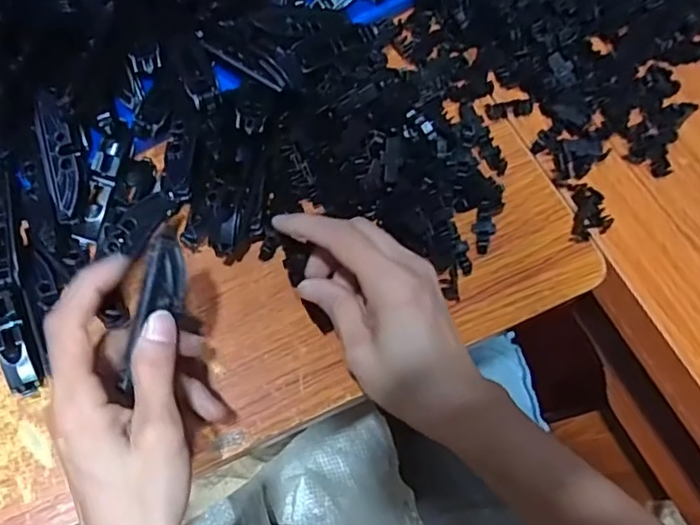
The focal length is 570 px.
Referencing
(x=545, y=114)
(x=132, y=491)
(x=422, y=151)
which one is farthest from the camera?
(x=545, y=114)

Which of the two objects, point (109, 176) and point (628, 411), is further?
point (628, 411)

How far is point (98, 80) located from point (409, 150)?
0.19 meters

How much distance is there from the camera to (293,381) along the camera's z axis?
323 millimetres

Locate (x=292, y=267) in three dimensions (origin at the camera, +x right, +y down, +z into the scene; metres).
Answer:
(-0.034, 0.003, 0.327)

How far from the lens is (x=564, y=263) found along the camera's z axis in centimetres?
38.6

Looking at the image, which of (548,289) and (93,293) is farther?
(548,289)

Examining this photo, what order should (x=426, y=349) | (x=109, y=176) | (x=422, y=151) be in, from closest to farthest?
(x=426, y=349)
(x=109, y=176)
(x=422, y=151)

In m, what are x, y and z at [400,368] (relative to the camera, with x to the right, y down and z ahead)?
(0.023, 0.051, 0.274)

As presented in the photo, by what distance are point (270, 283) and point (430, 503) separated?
0.23 meters

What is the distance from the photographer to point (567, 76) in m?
0.43

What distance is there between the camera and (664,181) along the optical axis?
42.8 cm

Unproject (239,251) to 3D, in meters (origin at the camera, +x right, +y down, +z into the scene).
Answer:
(-0.070, -0.007, 0.349)

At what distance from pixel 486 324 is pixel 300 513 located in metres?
0.32

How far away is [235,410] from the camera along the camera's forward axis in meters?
0.31

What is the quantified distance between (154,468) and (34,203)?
17.7 centimetres

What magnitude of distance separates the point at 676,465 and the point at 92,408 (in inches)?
16.23

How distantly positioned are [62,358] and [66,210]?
11.7 cm

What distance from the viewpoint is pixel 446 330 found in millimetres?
284

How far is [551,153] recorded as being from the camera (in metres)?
0.41

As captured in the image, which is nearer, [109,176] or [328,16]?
[109,176]

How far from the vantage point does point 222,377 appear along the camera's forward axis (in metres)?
0.32

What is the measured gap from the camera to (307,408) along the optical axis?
31.8cm
